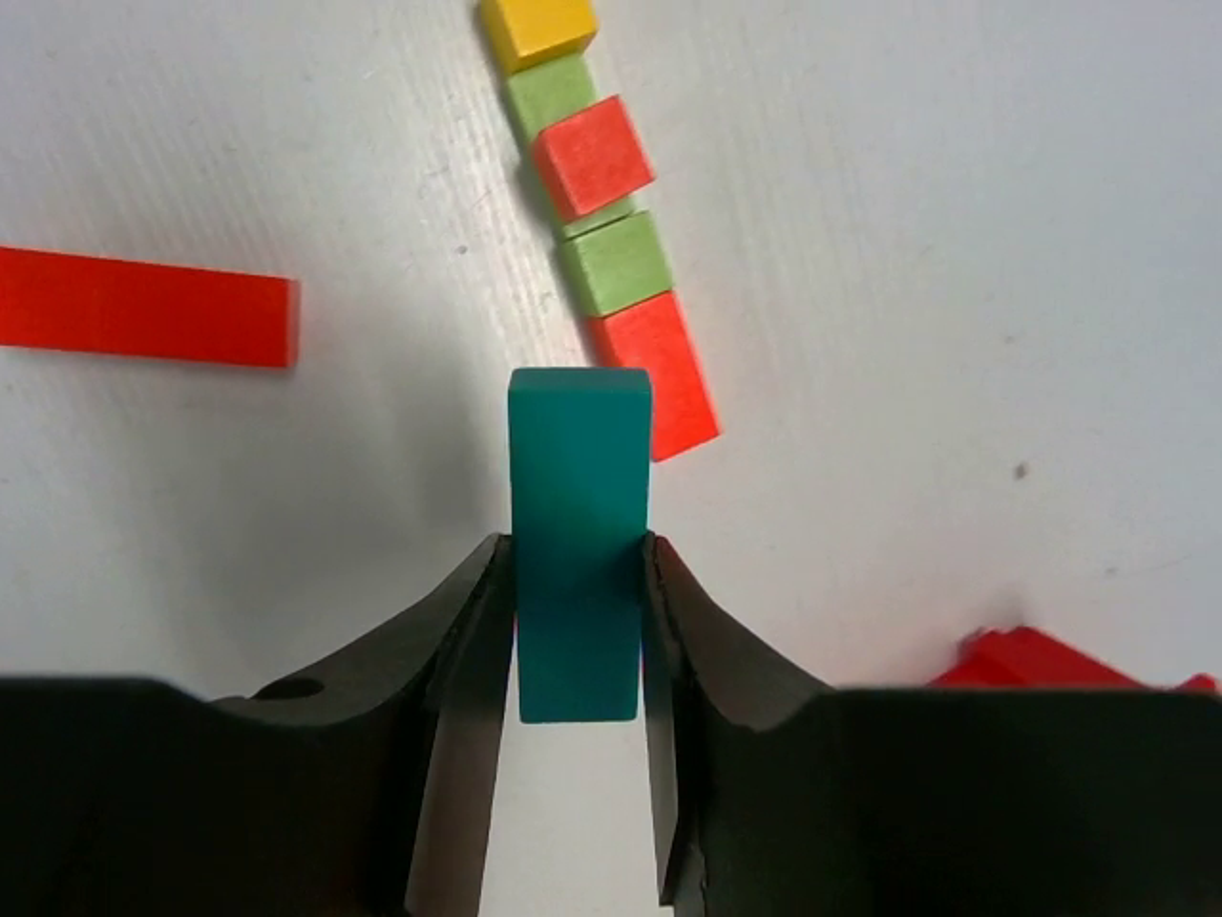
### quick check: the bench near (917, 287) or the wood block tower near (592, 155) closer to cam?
wood block tower

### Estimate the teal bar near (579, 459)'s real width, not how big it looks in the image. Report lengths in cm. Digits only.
2.3

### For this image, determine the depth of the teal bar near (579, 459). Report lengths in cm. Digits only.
13.5

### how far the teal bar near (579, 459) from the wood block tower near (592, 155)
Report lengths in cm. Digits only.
11.1

